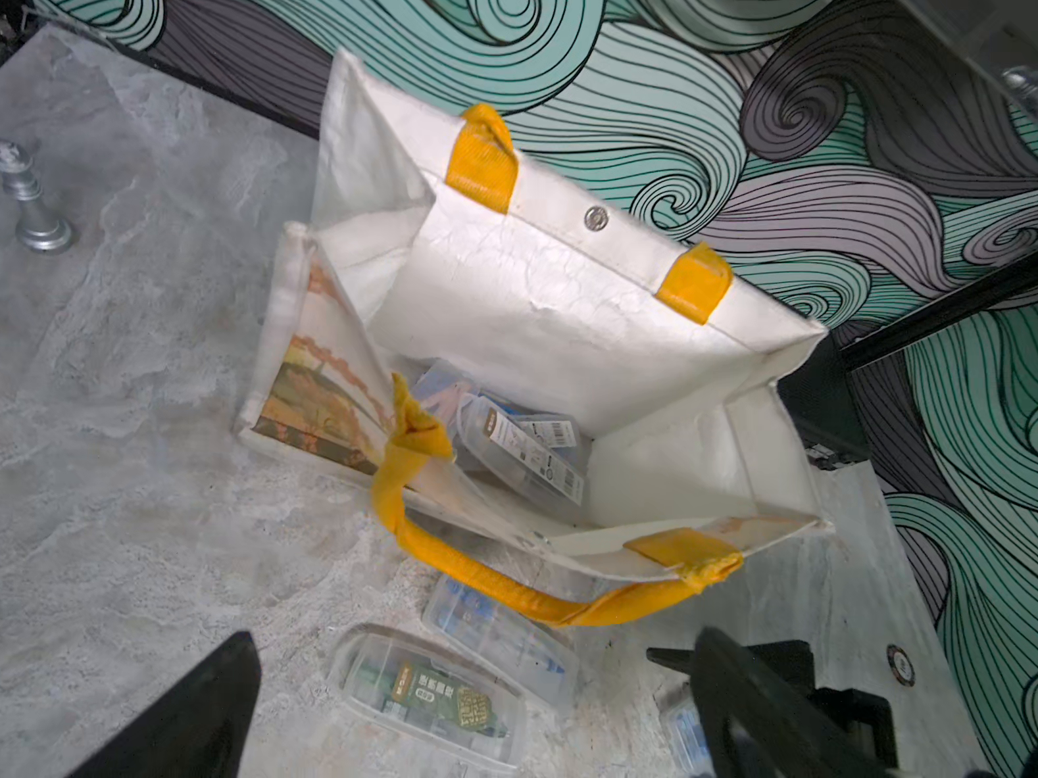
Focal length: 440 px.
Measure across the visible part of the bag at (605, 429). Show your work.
Real size ≈ 25.4 cm
Edge pixels: (286, 226), (778, 539)
Apparent size = sqrt((778 - 286)^2 + (539 - 226)^2) = 583 px
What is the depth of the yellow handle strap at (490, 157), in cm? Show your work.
Real size ≈ 3.7 cm
Edge pixels: (453, 148), (518, 165)
Apparent size = sqrt((518 - 453)^2 + (165 - 148)^2) = 67 px
Distance from the camera = focal length * real size / apparent size = 440 * 3.7 / 67 = 24.3 cm
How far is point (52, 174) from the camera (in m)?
0.349
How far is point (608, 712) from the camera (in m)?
0.356
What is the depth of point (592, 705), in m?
0.353
